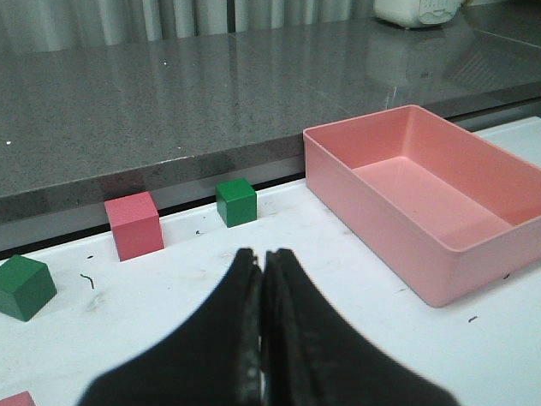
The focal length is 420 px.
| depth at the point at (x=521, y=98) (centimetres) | 89.5 |
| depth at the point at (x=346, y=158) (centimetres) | 73.1 |
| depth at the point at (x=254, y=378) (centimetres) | 6.5 |
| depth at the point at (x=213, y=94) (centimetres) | 80.2 |
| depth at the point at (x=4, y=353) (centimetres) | 45.6 |
